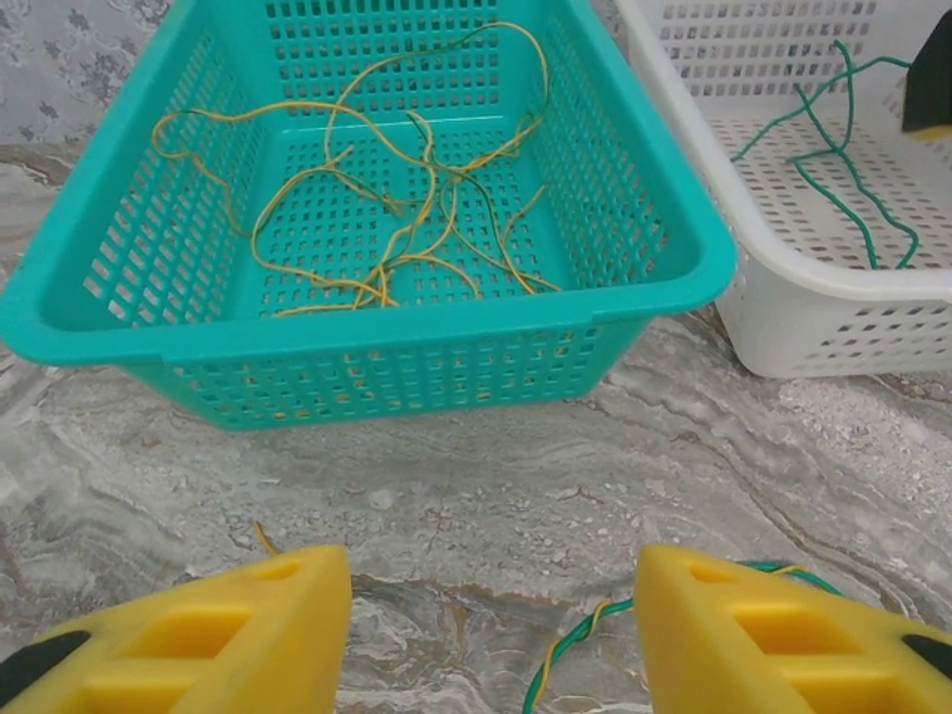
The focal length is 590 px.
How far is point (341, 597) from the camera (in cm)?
9.1
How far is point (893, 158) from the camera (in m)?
0.429
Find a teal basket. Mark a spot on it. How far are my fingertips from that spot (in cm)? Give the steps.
Where the fingertips would meet: pixel (491, 577), depth ≈ 9.3 cm
Teal basket: pixel (371, 378), depth ≈ 23.8 cm
Forward = object depth - fingertip depth = 23.8 - 9.3 = 14.5 cm
Right of the fingertips ≈ -4.7 cm
Down from the fingertips ≈ -2.7 cm
Distance = √(forward² + right² + down²) = √(14.5² + (-4.7)² + (-2.7)²) = 15.5 cm
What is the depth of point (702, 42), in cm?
44.6
